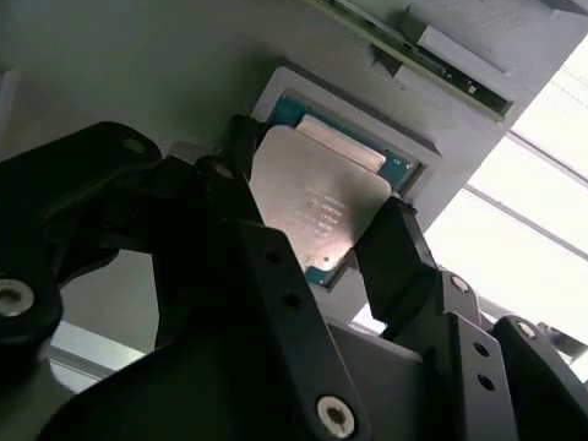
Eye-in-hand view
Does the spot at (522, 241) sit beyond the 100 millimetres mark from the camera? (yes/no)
yes
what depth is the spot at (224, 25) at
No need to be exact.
14 centimetres
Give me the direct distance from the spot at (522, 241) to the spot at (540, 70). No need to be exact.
7 centimetres
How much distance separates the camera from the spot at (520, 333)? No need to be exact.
11 centimetres
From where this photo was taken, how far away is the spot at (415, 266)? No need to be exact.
13 centimetres
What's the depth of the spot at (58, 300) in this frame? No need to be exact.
6 centimetres
